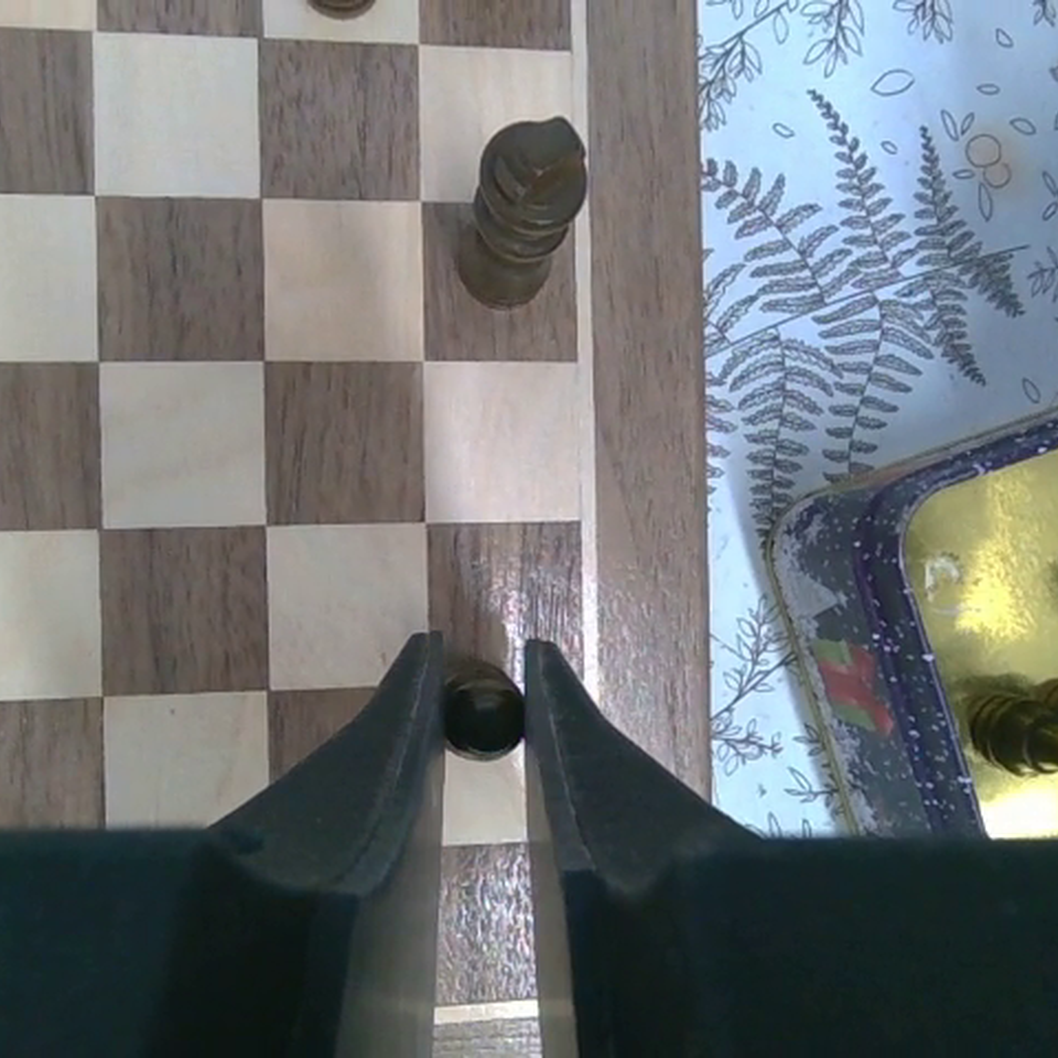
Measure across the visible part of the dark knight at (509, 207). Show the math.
True size ≈ 1.5 cm
Edge pixels: (474, 197), (569, 225)
Size in pixels = sqrt((569 - 474)^2 + (225 - 197)^2) = 99 px
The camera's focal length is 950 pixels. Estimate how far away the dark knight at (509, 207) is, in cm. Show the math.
Depth = focal length * true size / size in pixels = 950 * 1.5 / 99 = 14.4 cm
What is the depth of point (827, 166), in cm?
21.7
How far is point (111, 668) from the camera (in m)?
0.173
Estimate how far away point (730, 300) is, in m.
0.214
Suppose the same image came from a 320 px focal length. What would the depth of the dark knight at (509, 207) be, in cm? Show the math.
Depth = focal length * true size / size in pixels = 320 * 1.5 / 99 = 4.8 cm
